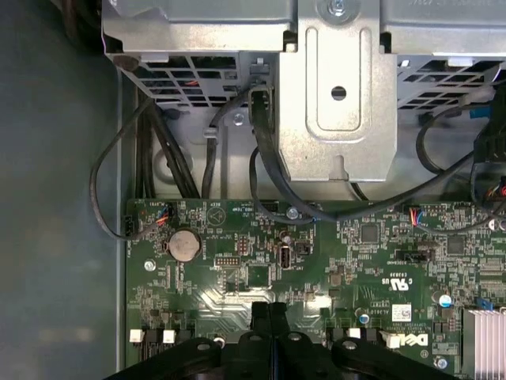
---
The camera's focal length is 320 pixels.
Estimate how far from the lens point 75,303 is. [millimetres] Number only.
154
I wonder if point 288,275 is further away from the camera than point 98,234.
Yes
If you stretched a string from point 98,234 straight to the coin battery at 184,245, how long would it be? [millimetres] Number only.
52
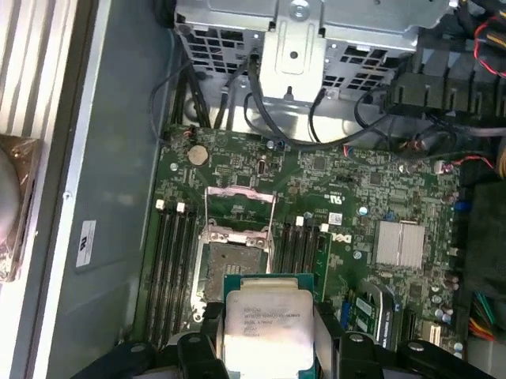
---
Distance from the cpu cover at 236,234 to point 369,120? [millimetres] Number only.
186
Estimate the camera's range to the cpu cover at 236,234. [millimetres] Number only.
306
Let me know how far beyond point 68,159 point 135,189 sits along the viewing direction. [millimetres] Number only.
108
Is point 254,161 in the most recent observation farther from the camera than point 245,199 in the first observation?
Yes
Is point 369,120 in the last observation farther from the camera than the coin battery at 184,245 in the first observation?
Yes
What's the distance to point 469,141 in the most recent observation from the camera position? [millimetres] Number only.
309
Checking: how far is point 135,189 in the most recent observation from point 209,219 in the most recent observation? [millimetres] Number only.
78
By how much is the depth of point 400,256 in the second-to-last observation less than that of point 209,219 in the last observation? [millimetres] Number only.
109
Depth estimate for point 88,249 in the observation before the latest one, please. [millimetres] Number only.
167
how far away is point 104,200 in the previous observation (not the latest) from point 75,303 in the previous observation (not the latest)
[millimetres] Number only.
58
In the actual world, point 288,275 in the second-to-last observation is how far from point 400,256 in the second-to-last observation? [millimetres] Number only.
76
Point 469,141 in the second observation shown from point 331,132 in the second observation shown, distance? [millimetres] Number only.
135
